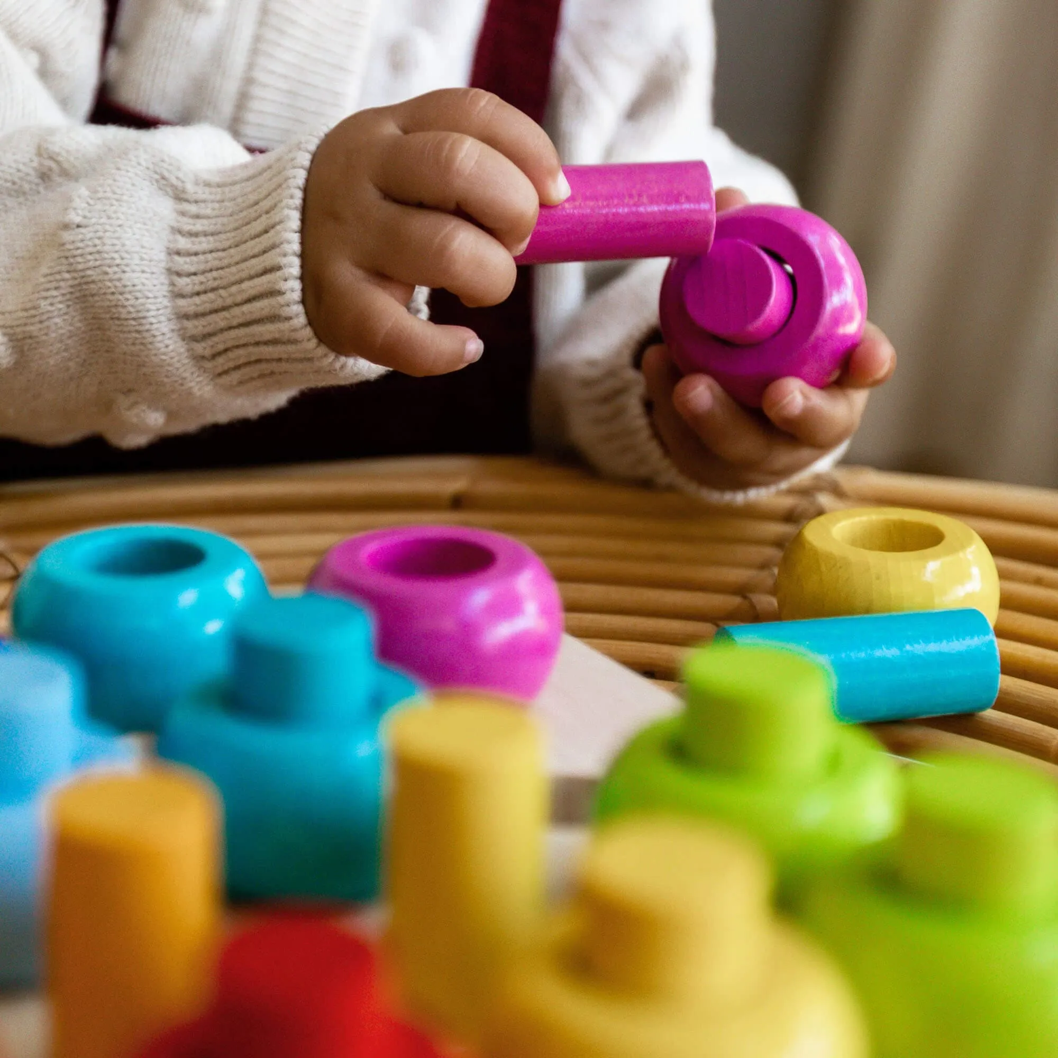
The width of the blue wooden block located at x=295, y=749 is 4 centimeters.
The width across the yellow wooden cylinder located at x=463, y=854 works out to 2 centimeters.
Lengthwise, the pink round wooden bead located at x=453, y=604 comes in at around 4 centimeters.
Of the yellow wooden cylinder located at x=463, y=854 and the blue wooden cylinder located at x=894, y=660, the camera is closer to the yellow wooden cylinder.
